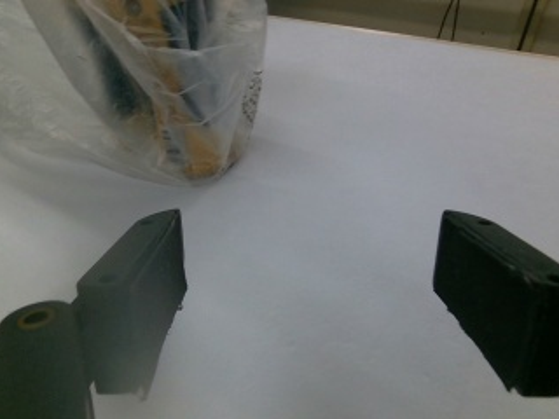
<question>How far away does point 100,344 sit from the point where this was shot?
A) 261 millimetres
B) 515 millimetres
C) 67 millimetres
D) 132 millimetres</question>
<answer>C</answer>
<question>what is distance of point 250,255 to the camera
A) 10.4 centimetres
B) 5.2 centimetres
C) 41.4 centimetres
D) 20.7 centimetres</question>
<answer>D</answer>
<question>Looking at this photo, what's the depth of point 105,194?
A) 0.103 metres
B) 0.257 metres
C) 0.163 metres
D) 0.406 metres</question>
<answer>B</answer>
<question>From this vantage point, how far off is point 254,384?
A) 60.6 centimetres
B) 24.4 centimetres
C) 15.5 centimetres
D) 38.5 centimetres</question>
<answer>C</answer>
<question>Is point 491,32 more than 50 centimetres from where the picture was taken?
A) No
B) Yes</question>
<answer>B</answer>
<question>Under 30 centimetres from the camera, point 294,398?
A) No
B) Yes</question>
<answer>B</answer>
